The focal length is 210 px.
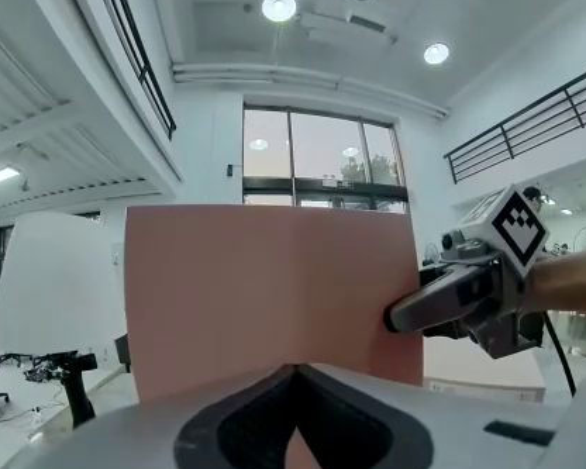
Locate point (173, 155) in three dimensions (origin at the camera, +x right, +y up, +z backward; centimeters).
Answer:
(-170.6, 117.7, -280.5)

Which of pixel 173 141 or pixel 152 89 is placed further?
pixel 173 141

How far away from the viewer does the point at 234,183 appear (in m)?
3.570

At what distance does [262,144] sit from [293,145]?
62.5 cm

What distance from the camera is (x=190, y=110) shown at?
3.639 meters

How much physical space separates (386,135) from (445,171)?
174.7cm

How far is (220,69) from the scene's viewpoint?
11.396ft

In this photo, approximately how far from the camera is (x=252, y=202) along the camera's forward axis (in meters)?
3.799

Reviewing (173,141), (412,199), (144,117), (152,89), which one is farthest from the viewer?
(412,199)

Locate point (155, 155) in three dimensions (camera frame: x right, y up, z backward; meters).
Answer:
(-1.709, 1.030, -2.366)

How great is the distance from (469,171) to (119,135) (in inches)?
248.89

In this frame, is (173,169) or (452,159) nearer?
(173,169)

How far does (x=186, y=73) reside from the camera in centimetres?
341.1

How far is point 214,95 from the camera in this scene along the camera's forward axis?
3.817 metres

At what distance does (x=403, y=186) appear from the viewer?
183.25 inches

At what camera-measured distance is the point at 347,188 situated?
4270 mm

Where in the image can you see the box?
(259, 297)

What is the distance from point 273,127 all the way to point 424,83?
13.083ft
